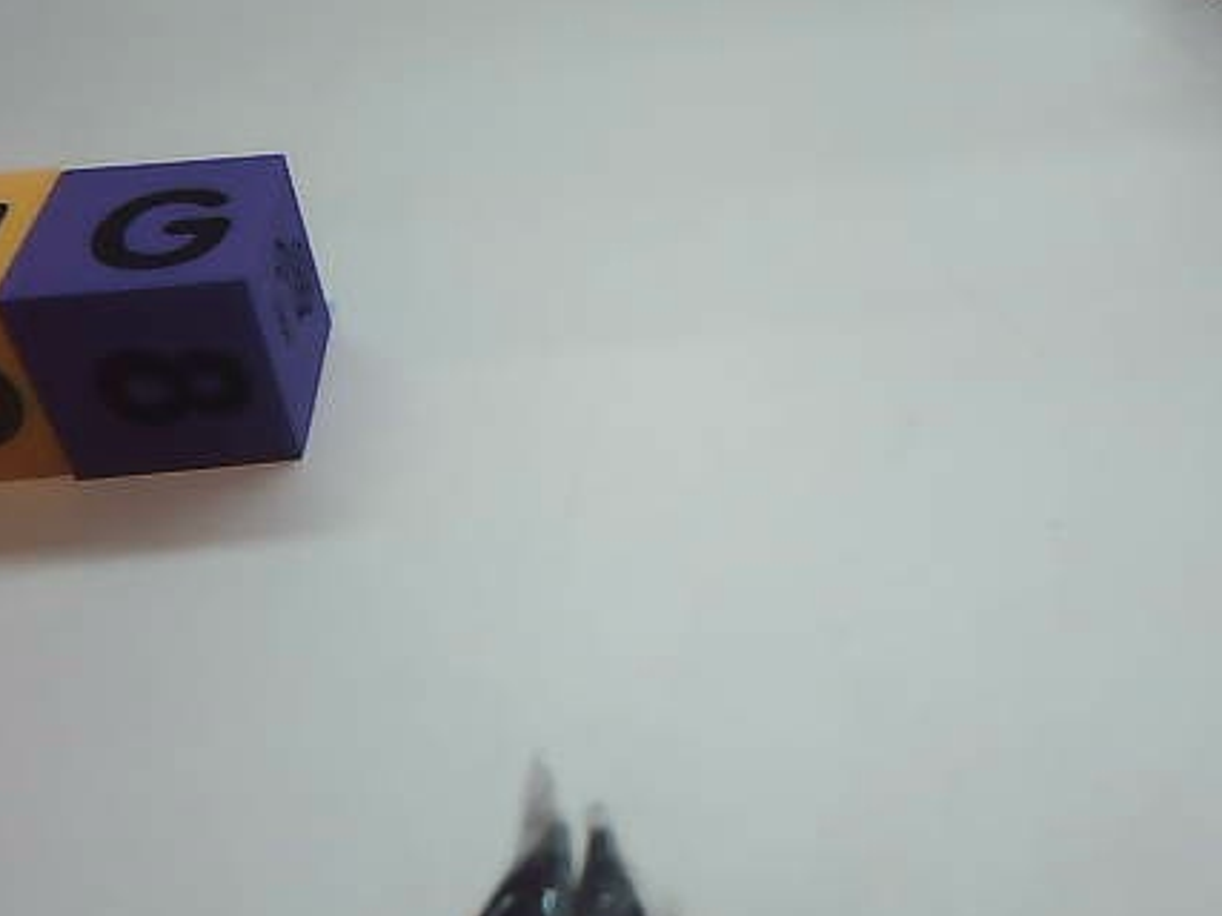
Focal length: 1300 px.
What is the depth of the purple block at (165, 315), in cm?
29.0
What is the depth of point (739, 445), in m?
0.294
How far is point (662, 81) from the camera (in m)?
0.432
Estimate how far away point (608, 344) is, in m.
0.324
